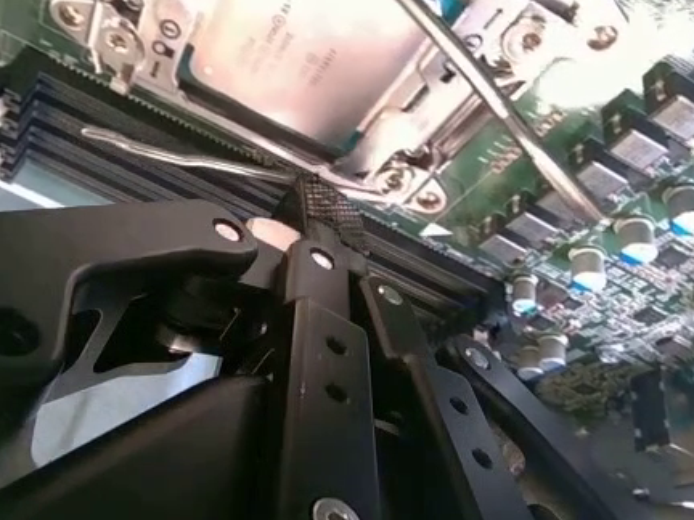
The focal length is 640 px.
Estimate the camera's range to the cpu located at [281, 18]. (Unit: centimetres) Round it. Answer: 12 centimetres.
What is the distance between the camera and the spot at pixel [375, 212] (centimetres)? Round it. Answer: 17 centimetres.
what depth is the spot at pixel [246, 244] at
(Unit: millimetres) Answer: 115 millimetres.
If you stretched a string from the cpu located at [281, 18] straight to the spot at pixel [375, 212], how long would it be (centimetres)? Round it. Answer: 7 centimetres.
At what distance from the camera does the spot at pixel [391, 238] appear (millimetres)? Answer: 175 millimetres.
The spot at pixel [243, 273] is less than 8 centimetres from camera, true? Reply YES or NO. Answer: NO.
